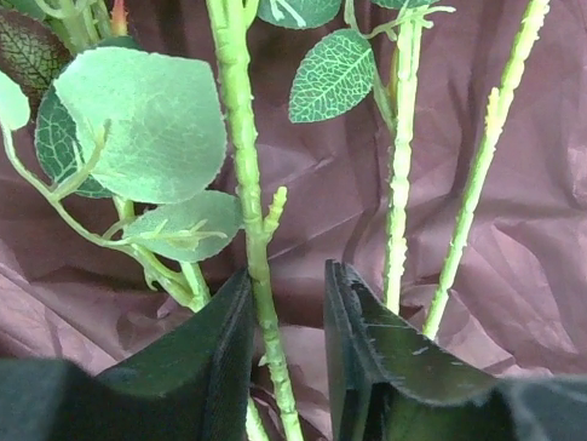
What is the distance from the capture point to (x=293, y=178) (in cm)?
15.9

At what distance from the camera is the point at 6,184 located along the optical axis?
0.382ft

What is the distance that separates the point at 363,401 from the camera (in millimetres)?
91

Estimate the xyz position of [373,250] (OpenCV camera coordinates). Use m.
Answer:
(0.025, 0.009, 0.166)

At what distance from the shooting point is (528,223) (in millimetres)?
190

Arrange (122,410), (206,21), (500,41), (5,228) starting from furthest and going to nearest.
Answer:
(500,41) → (206,21) → (5,228) → (122,410)

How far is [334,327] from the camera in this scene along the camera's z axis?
0.13 m

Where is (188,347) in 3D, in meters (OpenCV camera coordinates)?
(-0.018, 0.021, 0.088)

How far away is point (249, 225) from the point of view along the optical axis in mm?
127

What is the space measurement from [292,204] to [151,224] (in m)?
0.05

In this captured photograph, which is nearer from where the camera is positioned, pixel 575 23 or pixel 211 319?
pixel 211 319

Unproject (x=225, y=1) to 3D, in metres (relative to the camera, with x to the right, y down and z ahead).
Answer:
(-0.015, -0.049, 0.115)

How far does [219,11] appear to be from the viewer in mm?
116

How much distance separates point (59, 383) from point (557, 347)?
20.3cm

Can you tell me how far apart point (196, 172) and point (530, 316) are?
152 millimetres

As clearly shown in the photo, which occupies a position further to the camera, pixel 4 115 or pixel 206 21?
pixel 206 21

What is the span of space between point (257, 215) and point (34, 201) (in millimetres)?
51

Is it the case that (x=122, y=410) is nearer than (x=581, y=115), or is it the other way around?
(x=122, y=410)

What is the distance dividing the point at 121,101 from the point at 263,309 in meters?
0.07

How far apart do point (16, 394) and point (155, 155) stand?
0.06 meters

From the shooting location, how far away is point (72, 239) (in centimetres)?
12.5

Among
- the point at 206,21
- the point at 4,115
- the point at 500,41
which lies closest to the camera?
the point at 4,115

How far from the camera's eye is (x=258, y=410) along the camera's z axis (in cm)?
15.7
